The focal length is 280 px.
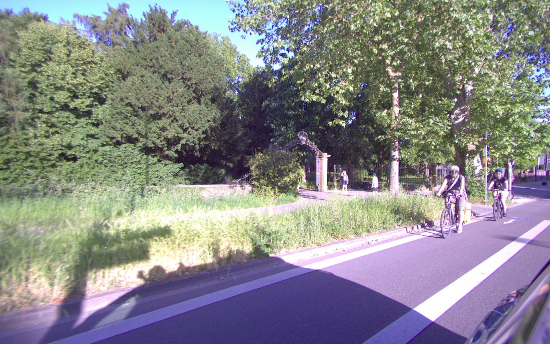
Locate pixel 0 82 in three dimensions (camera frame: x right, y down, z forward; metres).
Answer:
(-16.97, -5.23, 17.84)

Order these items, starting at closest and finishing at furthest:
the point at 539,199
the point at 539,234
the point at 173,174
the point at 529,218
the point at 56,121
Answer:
the point at 539,234
the point at 529,218
the point at 539,199
the point at 56,121
the point at 173,174

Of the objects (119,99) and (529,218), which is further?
(119,99)

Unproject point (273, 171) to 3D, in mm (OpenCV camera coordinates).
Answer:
(132, 180, 18906)

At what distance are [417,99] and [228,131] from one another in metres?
16.1

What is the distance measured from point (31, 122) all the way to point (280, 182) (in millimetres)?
16967

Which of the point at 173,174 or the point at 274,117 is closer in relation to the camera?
the point at 173,174

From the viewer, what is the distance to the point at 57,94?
20199mm

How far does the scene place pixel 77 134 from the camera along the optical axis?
70.3ft

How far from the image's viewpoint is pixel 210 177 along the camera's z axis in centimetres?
2613

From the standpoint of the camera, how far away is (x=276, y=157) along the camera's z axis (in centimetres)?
1953

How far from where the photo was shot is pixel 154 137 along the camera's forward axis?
2110cm

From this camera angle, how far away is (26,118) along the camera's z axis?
18230 mm

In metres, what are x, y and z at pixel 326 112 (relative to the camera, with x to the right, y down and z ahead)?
(6.27, -6.04, 31.98)

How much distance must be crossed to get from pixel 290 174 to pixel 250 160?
9.49 feet

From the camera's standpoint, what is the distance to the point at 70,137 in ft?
66.5

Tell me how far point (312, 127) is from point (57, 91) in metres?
22.8

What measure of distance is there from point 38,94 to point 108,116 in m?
5.78

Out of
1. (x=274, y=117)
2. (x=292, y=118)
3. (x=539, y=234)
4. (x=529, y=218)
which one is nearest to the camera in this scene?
(x=539, y=234)

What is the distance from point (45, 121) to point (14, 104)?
2.60m

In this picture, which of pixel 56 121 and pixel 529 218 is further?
pixel 56 121

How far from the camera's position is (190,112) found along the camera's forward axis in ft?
66.0

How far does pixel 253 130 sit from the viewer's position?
1784 inches
